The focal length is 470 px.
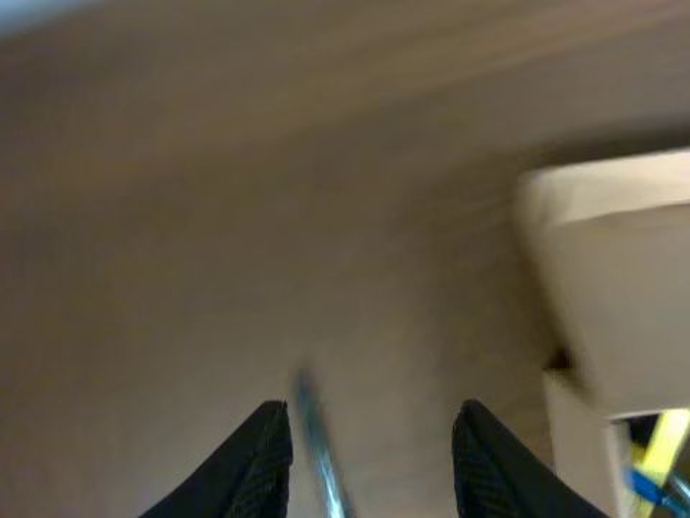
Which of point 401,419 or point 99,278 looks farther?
point 99,278

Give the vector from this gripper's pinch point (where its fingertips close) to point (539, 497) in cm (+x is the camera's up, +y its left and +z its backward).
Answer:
(0.4, -1.7, 3.9)

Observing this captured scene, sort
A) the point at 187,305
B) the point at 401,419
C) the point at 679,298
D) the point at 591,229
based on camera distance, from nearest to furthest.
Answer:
the point at 679,298
the point at 591,229
the point at 401,419
the point at 187,305

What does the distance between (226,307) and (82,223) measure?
0.407 feet

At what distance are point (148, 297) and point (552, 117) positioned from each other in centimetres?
31.1

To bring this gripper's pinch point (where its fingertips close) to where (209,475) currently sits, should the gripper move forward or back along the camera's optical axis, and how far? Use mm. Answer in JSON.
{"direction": "back", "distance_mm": 29}

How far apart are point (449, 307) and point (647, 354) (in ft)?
0.410

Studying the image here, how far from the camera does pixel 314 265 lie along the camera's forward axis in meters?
0.330

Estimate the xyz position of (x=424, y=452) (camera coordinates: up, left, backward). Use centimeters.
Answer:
(-13.3, -5.5, -31.8)

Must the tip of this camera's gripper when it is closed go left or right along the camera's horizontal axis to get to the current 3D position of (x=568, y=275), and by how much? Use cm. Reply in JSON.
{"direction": "right", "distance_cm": 12.5}

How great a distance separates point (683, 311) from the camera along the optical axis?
0.770 feet

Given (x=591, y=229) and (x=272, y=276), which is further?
(x=272, y=276)

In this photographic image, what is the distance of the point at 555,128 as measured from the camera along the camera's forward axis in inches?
12.13

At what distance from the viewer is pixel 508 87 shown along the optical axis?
31.3 cm

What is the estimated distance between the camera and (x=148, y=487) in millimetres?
345

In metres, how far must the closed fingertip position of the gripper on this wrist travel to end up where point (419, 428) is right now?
0.242

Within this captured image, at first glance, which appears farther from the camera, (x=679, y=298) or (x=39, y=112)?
(x=39, y=112)

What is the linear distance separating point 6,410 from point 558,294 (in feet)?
1.299

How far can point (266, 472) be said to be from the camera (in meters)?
0.077

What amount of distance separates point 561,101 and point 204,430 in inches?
13.36

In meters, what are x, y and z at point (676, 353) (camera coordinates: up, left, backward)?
(-0.047, -0.166, -0.219)

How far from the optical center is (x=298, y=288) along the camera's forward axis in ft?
1.089

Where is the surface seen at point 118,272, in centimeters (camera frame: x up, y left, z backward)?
(-1.0, 16.3, -35.1)

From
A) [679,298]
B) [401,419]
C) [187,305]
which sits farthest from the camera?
[187,305]

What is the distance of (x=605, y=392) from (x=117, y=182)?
0.343 meters

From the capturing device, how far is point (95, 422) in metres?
0.352

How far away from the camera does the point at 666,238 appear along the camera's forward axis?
27.0 cm
